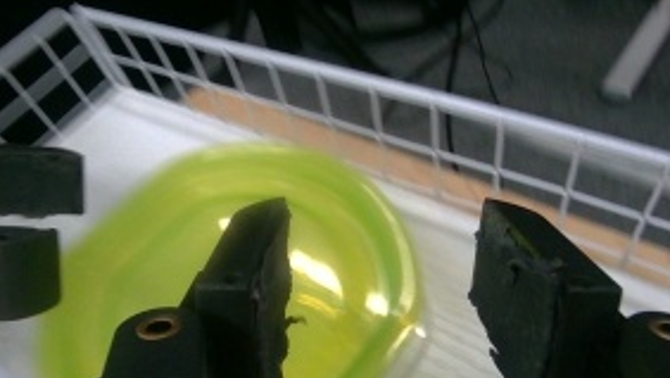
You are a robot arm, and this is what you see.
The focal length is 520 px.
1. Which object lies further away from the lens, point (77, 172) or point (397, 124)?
point (397, 124)
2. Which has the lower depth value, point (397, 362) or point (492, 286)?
point (492, 286)
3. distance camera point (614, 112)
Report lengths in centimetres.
138.7 centimetres
